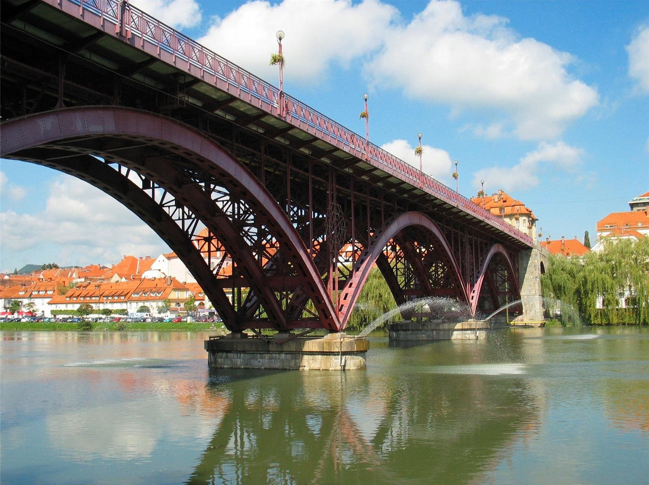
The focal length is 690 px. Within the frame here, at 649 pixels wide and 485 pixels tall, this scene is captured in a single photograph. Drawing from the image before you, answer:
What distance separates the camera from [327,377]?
2931 cm

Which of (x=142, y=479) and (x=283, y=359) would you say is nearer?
(x=142, y=479)

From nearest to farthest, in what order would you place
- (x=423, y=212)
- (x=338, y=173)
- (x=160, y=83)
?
(x=160, y=83) → (x=338, y=173) → (x=423, y=212)

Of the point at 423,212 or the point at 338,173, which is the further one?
the point at 423,212

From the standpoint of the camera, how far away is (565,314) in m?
75.7

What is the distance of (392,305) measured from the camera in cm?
6781

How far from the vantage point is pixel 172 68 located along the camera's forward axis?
20.7 m

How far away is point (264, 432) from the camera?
62.1ft

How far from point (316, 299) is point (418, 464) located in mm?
16156

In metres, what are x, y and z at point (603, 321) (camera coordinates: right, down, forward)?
(28.67, 8.13, 71.00)

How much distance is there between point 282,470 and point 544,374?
18.8 m

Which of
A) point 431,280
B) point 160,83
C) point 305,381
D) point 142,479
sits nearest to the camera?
point 142,479

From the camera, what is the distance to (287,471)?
48.9 ft

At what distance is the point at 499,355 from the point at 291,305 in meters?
14.3

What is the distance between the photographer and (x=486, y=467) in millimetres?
14906

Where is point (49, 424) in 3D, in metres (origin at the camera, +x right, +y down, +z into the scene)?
(-7.87, 5.22, 19.75)

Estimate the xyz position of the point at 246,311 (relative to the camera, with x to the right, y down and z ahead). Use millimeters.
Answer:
(-3797, 3332, 33406)

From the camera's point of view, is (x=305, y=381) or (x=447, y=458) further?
(x=305, y=381)

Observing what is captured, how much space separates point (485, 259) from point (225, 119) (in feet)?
142

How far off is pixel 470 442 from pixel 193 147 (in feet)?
42.4

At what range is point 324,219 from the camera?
33.8 meters

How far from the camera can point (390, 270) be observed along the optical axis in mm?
53750

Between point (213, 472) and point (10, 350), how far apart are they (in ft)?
145
